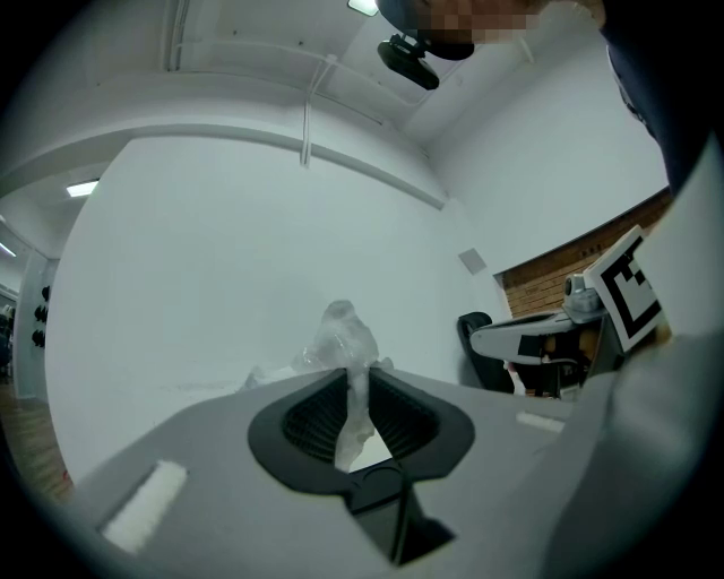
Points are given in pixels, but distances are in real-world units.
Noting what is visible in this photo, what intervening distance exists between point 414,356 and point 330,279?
0.49 metres

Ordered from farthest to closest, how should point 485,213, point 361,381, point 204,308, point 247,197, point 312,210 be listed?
1. point 485,213
2. point 312,210
3. point 247,197
4. point 204,308
5. point 361,381

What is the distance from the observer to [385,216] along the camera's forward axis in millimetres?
920

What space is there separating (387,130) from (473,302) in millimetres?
1898

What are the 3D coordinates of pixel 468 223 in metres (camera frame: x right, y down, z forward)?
(1.005, -0.591, 1.361)

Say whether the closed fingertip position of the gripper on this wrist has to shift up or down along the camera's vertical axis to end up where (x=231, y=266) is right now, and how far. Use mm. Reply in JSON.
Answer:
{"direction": "up", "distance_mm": 117}

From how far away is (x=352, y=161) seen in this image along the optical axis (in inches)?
35.60

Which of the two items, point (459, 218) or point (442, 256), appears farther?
point (459, 218)

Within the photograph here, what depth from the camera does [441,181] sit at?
159.5cm

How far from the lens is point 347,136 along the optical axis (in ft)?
3.20

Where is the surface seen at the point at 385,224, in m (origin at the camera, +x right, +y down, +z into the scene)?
(0.139, -0.345, 0.895)

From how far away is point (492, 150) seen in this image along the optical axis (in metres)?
1.11

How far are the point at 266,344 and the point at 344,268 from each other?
1.270 feet

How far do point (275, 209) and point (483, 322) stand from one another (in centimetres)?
126.4

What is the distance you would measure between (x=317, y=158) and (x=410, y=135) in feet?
5.39

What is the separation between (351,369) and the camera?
0.11m

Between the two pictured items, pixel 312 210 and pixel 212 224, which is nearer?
pixel 212 224

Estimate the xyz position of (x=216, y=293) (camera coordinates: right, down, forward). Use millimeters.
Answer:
(-409, 18, 403)

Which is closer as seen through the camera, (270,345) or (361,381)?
(361,381)

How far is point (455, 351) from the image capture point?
2.862 feet

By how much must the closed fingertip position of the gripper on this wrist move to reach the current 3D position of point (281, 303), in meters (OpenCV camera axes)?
(-0.251, -0.002, 0.388)

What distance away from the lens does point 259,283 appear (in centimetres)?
48.0

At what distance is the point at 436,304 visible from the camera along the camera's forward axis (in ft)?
2.95

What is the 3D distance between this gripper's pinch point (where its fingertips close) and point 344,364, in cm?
1.9

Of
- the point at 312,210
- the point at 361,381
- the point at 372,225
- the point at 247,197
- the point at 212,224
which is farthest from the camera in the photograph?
the point at 372,225

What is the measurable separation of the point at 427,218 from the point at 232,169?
123.6cm

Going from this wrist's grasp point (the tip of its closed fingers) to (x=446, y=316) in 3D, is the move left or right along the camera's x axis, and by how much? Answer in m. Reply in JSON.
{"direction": "right", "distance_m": 0.496}
